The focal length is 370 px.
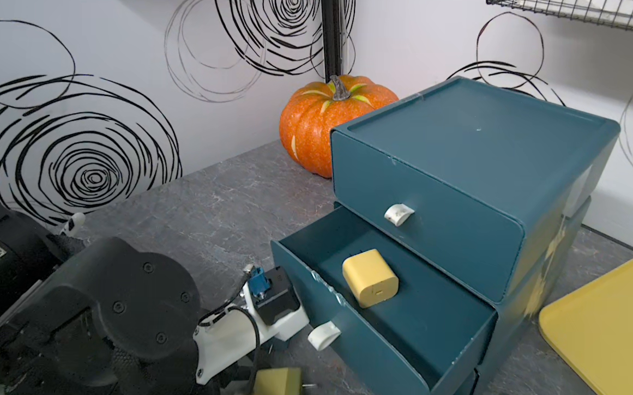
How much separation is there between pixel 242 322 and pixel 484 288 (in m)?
0.196

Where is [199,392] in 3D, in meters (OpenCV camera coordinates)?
(-0.086, 0.138, 0.289)

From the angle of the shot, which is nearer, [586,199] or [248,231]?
[586,199]

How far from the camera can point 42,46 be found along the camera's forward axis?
600mm

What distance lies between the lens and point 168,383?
27.1 cm

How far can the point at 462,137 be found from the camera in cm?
30.9

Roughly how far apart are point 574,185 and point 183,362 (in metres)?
0.318

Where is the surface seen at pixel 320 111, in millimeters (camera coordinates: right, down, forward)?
(11, -135, 631)

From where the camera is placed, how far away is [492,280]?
0.251 m

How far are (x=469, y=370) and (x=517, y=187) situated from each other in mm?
146

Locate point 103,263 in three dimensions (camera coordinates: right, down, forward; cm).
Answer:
(-11.0, 3.3, 21.0)

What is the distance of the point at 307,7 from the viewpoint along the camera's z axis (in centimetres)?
83.1

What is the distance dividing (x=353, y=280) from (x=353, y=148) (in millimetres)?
113

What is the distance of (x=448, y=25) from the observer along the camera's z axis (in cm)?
66.2

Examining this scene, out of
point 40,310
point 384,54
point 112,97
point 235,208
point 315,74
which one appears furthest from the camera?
point 315,74

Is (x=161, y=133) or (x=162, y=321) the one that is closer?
(x=162, y=321)

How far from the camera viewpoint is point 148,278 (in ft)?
0.725

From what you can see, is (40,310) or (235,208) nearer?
(40,310)

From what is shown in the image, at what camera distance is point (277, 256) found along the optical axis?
35.8 centimetres

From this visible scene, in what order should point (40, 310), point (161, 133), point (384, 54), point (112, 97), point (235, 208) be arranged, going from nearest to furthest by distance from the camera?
point (40, 310)
point (235, 208)
point (112, 97)
point (161, 133)
point (384, 54)

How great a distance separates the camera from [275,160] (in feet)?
2.470

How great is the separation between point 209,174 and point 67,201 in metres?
0.235

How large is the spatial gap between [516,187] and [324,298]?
0.175 m
